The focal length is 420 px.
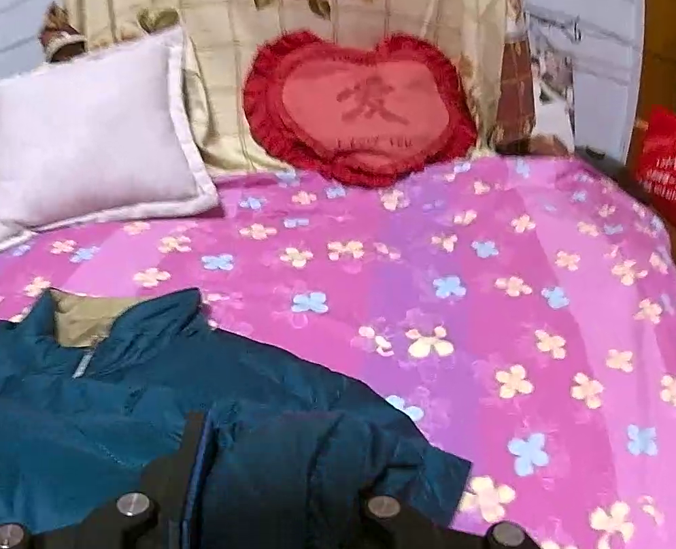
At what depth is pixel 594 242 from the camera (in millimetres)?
510

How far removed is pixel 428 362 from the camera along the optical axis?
13.95 inches

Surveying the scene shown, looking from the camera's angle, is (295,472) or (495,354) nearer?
(295,472)

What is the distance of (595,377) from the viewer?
13.53 inches

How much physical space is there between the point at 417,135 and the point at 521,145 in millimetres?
225

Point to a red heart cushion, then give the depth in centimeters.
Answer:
[358,105], 73.2 centimeters

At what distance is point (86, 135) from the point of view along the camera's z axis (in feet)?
1.82

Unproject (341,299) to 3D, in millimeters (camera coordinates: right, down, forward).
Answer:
(4, 25, 420)

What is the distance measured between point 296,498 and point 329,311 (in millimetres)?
322

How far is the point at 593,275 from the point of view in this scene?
18.38 inches

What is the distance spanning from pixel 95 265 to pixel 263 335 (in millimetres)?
261

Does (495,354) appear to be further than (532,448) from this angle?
Yes

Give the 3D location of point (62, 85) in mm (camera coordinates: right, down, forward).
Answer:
(-463, -358, 569)

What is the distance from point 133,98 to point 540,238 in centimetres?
66.4

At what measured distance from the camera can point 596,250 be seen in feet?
1.63

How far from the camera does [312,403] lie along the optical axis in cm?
27.9

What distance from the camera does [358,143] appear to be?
72.7 centimetres

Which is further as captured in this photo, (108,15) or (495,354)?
(108,15)
